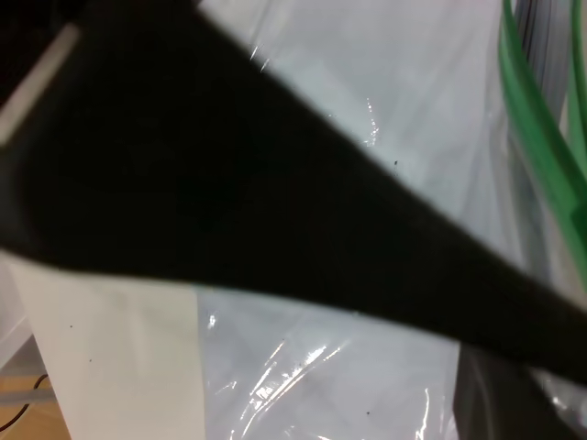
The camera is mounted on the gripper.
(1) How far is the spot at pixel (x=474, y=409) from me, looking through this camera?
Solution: 9.6 centimetres or so.
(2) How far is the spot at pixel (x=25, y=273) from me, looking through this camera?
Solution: 37.3 centimetres or so.
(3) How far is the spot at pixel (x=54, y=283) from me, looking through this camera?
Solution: 35.5 centimetres or so.
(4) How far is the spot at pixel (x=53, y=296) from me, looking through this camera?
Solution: 35.3 centimetres or so.
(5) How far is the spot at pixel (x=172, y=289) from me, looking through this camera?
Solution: 29.6 centimetres or so.
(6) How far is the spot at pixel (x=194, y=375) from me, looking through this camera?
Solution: 28.0 centimetres or so.
